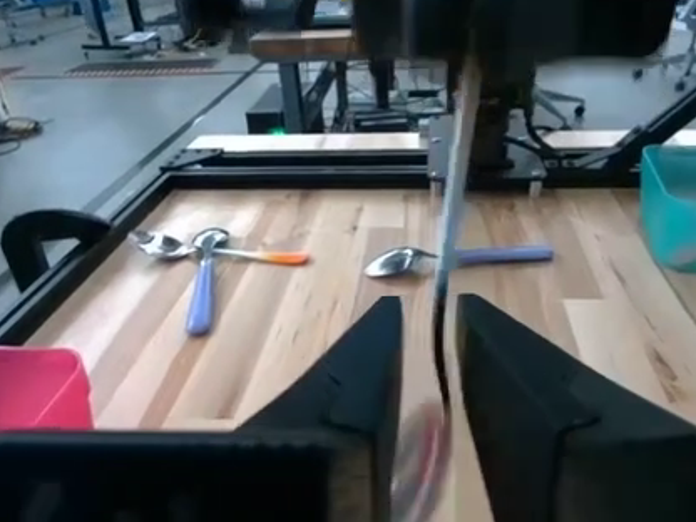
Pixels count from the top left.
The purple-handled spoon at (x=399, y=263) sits 351 mm from the gripper's fingertips.
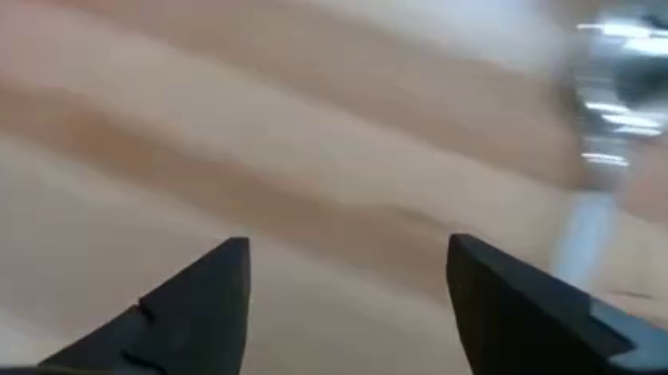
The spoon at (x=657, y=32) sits 140 mm from the gripper's fingertips.
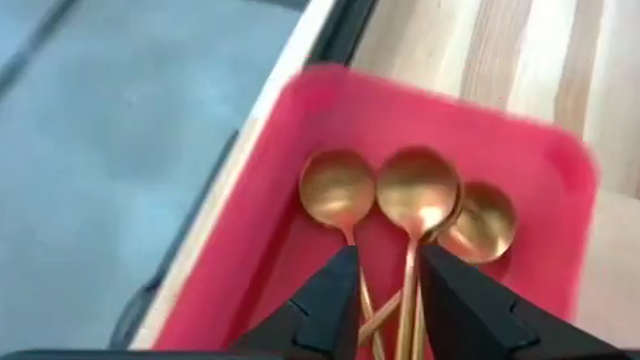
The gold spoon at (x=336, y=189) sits 94 mm from the gripper's fingertips.
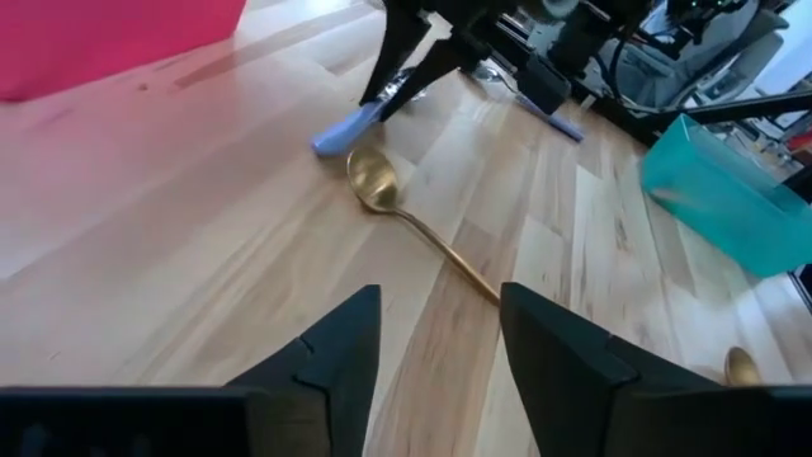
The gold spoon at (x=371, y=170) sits 143 mm from the gripper's fingertips.
